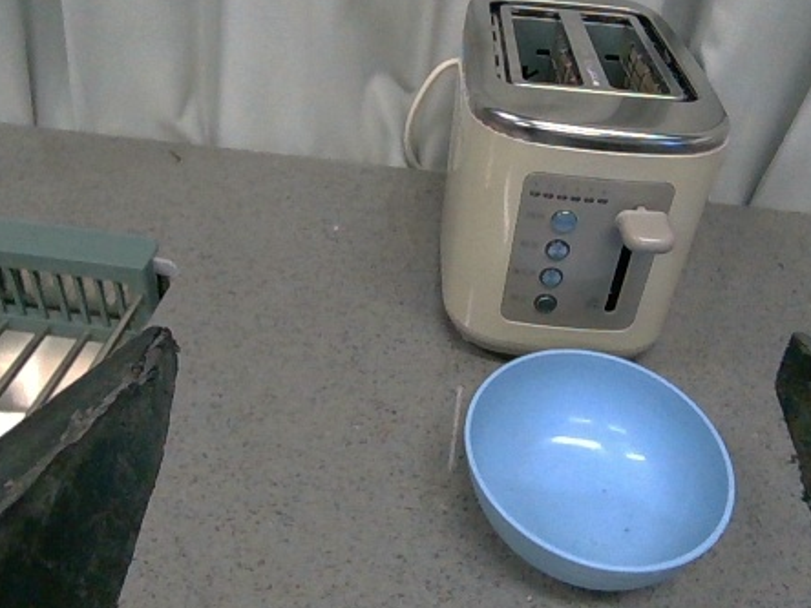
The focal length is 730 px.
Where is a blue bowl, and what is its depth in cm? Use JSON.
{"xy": [600, 462], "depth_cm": 42.0}
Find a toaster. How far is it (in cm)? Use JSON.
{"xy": [581, 163], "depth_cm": 39.7}
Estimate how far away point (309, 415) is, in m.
0.440
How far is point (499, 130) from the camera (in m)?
0.402
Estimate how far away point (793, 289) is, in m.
0.582
